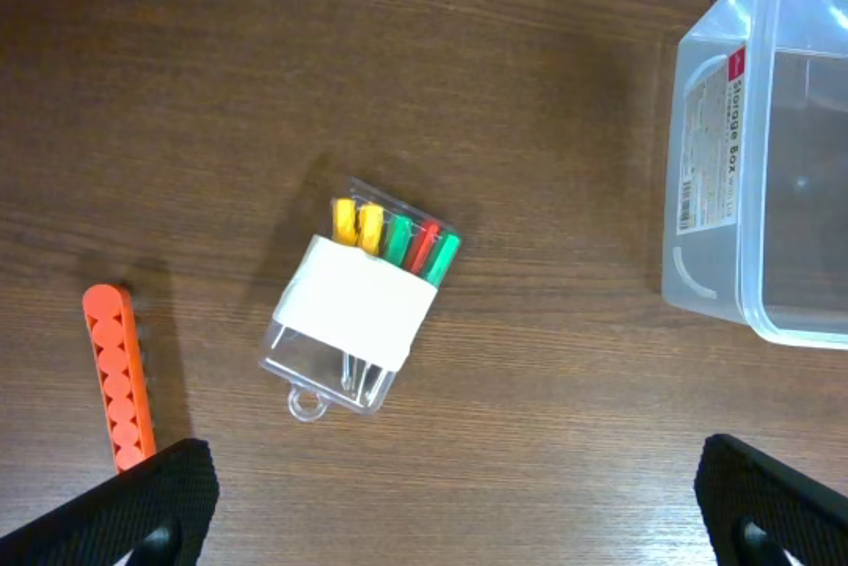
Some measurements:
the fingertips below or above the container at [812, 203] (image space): below
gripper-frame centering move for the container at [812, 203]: right 22 cm / down 2 cm
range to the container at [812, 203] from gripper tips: 32 cm
